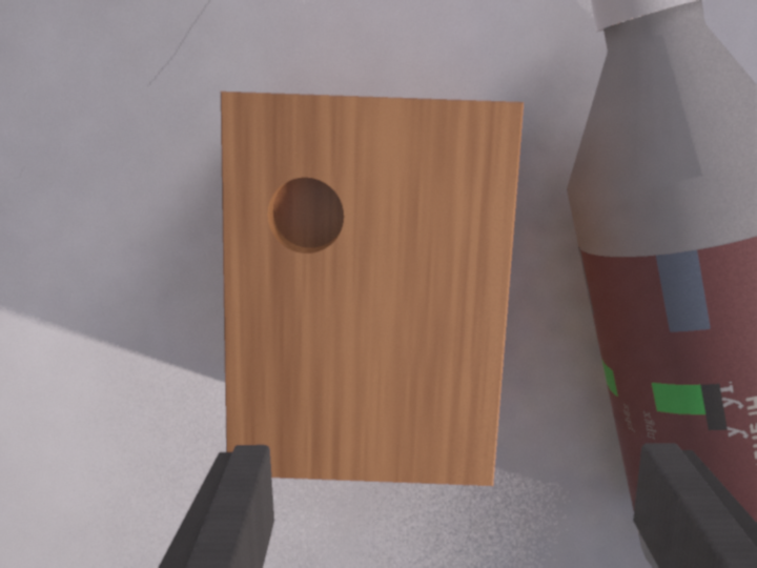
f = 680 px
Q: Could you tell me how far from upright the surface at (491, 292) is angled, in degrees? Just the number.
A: 90
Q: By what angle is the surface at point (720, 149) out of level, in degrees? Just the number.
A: 27
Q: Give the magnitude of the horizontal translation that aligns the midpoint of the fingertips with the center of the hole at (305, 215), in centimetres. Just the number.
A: 4.5
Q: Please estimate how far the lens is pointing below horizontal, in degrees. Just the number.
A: 77
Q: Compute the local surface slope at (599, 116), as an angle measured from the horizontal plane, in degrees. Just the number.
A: 78
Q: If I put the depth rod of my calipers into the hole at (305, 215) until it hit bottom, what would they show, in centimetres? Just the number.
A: 0.9
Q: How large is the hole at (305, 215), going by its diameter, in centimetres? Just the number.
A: 2.0
